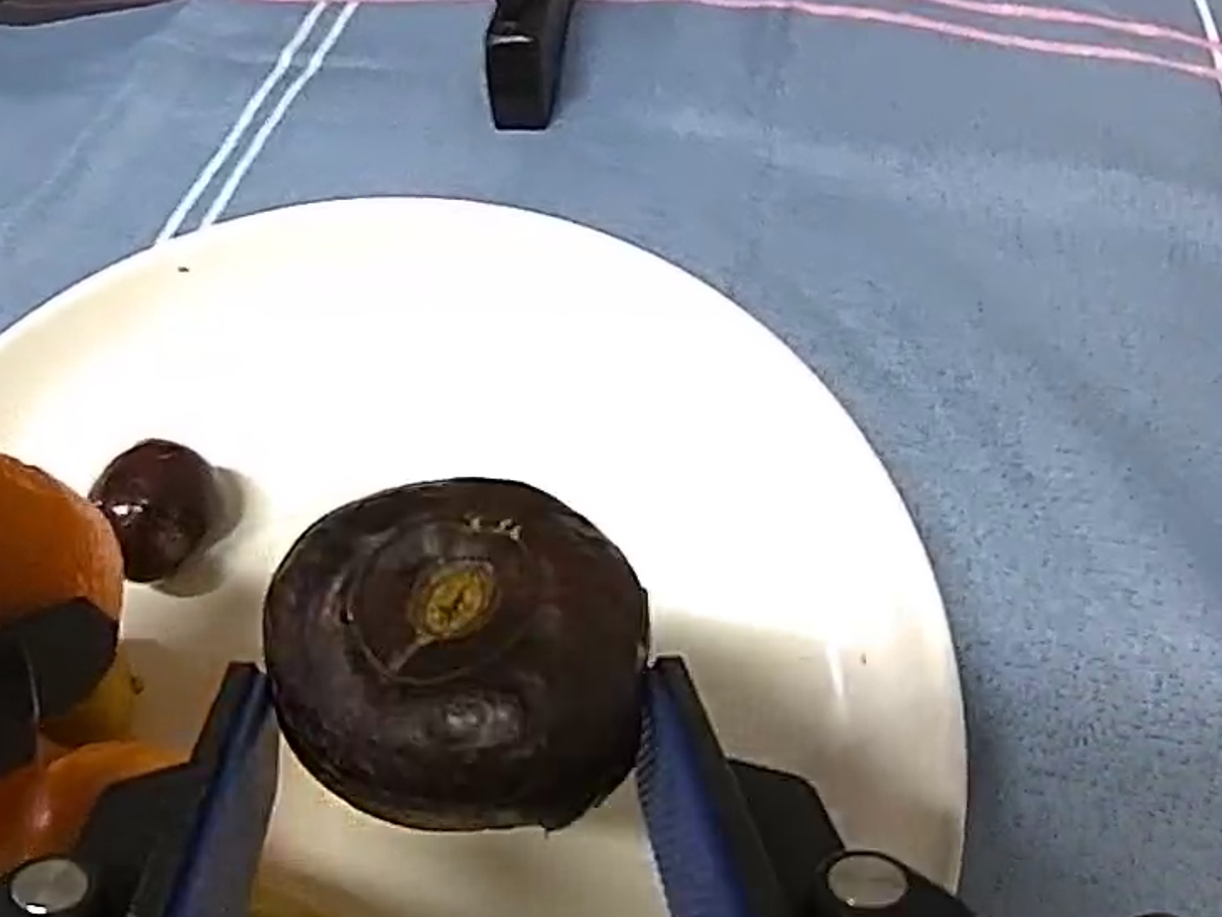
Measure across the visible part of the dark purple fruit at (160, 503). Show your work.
Real size ≈ 2.8 cm
Edges: (134, 445), (187, 561)
Size in pixels = √((187 − 134)² + (561 − 445)²) = 128 px
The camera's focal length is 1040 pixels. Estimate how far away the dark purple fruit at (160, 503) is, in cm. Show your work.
Distance = focal length × real size / size in pixels = 1040 × 2.8 / 128 = 22.8 cm
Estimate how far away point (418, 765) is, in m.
0.105
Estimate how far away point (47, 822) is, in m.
0.168
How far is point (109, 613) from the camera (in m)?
0.158
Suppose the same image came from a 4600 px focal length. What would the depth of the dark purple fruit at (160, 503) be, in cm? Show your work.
Distance = focal length × real size / size in pixels = 4600 × 2.8 / 128 = 100.6 cm
